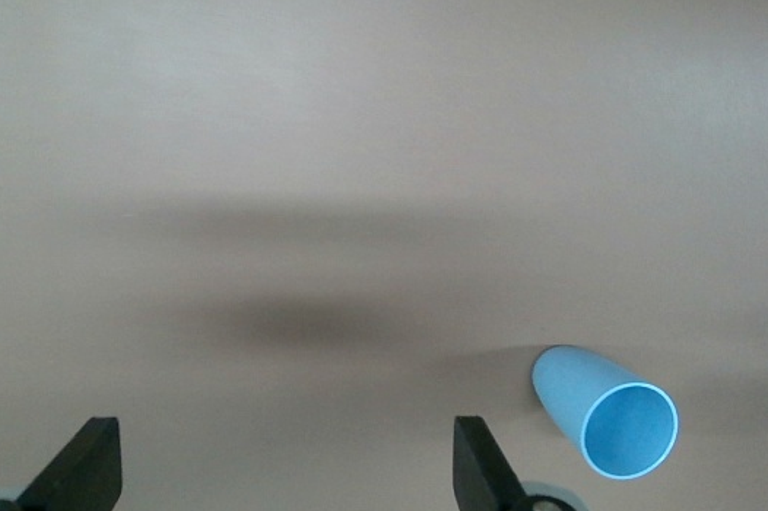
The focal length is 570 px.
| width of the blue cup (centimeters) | 6.8 |
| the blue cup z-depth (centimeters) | 45.2 |
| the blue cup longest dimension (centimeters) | 12.2 |
